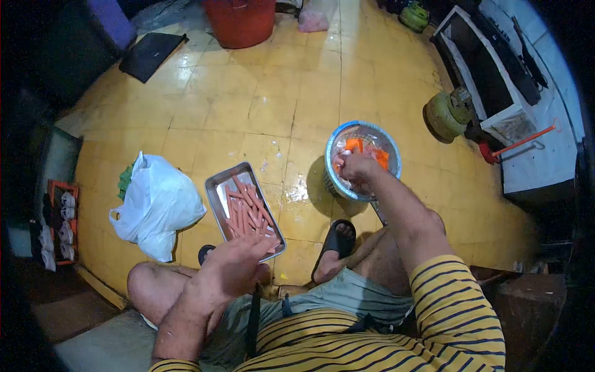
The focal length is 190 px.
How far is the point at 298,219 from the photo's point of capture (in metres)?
0.724

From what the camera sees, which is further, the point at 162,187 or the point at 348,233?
the point at 348,233

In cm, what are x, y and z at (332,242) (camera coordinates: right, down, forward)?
(12.6, 21.4, 68.4)

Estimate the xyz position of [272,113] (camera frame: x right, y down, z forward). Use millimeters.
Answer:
(-111, -305, 777)

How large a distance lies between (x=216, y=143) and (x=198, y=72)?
1.510 ft

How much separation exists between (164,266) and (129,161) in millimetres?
735

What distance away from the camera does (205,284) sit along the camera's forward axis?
9.05 inches

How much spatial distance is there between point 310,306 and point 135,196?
27.74 inches

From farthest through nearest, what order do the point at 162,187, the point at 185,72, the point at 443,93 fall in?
the point at 185,72, the point at 443,93, the point at 162,187

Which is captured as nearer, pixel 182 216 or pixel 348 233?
pixel 182 216

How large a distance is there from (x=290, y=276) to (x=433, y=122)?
1012 mm

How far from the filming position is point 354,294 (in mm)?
369

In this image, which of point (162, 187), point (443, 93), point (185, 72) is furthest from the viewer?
point (185, 72)

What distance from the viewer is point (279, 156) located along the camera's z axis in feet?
2.481

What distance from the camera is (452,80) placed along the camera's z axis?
2.880ft

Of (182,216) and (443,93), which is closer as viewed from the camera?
(182,216)

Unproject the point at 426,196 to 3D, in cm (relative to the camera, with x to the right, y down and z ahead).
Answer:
(60.1, 5.5, 75.2)

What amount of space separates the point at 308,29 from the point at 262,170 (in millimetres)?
909

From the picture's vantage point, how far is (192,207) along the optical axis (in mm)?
604

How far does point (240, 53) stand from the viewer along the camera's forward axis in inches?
32.33

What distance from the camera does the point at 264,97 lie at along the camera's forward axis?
791 millimetres

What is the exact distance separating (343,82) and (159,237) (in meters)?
1.051

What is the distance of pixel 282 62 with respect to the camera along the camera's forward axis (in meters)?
0.840
